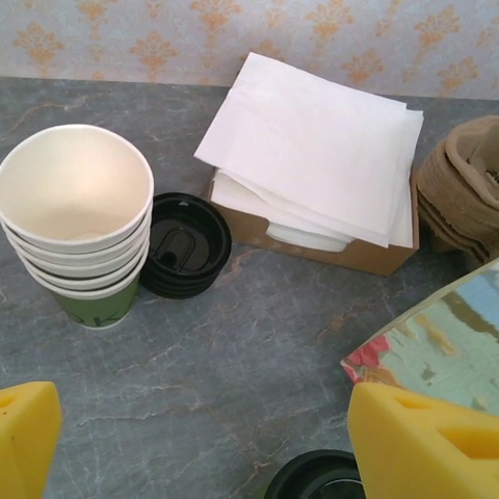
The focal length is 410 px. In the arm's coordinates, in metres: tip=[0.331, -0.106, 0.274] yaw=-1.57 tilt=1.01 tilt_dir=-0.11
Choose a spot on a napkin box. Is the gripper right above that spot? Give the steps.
Napkin box: at (362, 255)
Spot straight below the gripper: (152, 470)
Offset right in the picture: about 0.195 m
Offset up in the picture: about 0.188 m
Picture right, in the arm's axes = (cos(yaw), sin(yaw)) = (cos(-1.57), sin(-1.57)) = (0.001, -1.000)
Picture up, in the arm's axes = (-sin(yaw), cos(yaw)) = (1.000, 0.001)
Move = offset right * picture right + offset up * picture up = 0.195 * (0.001, -1.000) + 0.188 * (1.000, 0.001) = (0.188, -0.195) m
New position = tip + move = (0.331, -0.106) + (0.188, -0.195) = (0.519, -0.301) m
Distance to move = sqrt(0.188^2 + (-0.195)^2) = 0.271 m
Lined up (within 0.02 m)? 0.271 >= 0.02, so no
